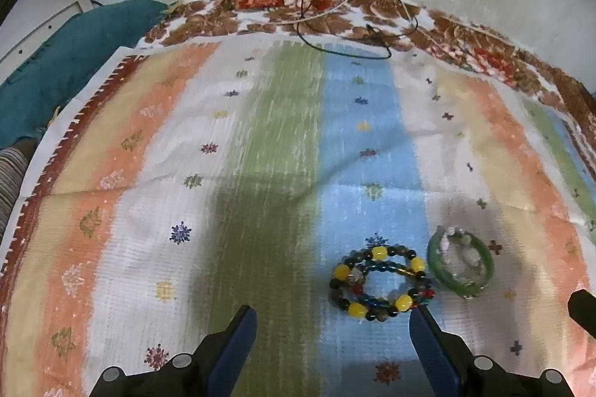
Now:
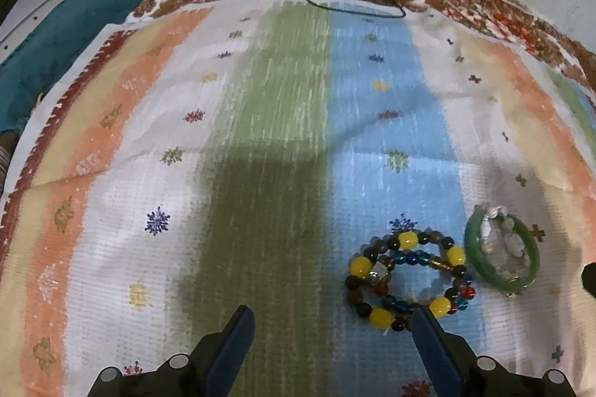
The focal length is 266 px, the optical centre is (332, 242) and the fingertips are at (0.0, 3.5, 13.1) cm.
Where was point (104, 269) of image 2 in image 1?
[133, 269]
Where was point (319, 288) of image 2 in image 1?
[309, 287]
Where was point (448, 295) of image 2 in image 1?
[410, 293]
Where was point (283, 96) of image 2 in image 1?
[283, 135]
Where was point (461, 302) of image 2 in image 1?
[422, 300]
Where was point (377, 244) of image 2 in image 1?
[355, 255]
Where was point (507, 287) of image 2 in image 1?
[463, 290]
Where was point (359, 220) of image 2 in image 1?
[341, 237]
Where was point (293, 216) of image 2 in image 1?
[290, 233]
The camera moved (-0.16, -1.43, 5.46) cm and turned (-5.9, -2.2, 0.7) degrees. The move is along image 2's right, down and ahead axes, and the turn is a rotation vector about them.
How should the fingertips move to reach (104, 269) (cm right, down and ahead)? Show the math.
Same point in image 1: (133, 269)
Lens distortion: too large to triangulate
Estimated depth ~ 14.7 cm
Right of the camera ~ -17.4 cm
Down from the camera ~ 2.0 cm
Offset = (right, down, depth) - fingertips = (-17.4, 2.0, 14.7) - (0.0, 3.5, 13.1) = (-17.4, -1.5, 1.6) cm
Between the fingers? no
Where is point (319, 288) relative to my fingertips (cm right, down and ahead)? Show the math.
Same point in image 1: (309, 287)
Lens distortion: small
Without the rotation = (309, 287) rotated by (5.9, 2.2, -0.7) degrees = (320, 259)
Disparity in y = 259 - 288 = -29 px
Pixels from centre = 259 - 242 = 17 px
Depth = (focal length * move down - pixels from centre * move ahead) / disparity = (266 * (-1.43) - 17 * 5.46) / (-29) = (-380.38 - 92.82) / (-29) = -473.2 / (-29) = 16.3 cm
Right of the camera = (x - centre x) * depth / focal length = (319 - 332) * 16.3 / 266 = -0.8 cm
Down from the camera = (y - centre y) * depth / focal length = (288 - 242) * 16.3 / 266 = 2.8 cm
Offset = (right, down, depth) - fingertips = (-0.8, 2.8, 16.3) - (0.0, 3.5, 13.1) = (-0.8, -0.7, 3.2) cm
Between the fingers? no
